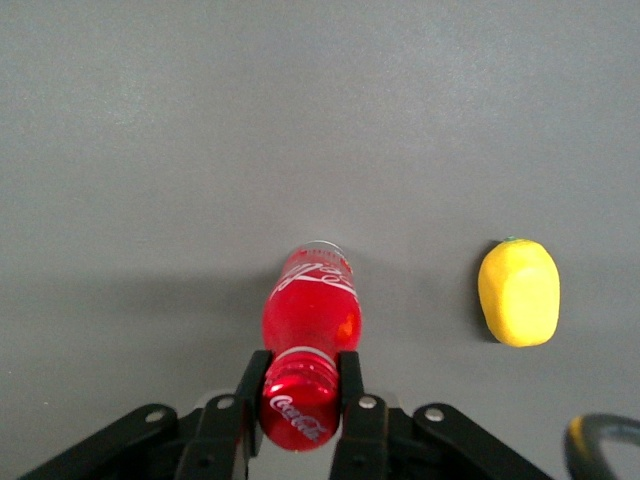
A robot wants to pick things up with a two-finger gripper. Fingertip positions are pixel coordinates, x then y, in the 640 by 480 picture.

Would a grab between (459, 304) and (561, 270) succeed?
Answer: Yes

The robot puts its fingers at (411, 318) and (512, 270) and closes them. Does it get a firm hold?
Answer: No

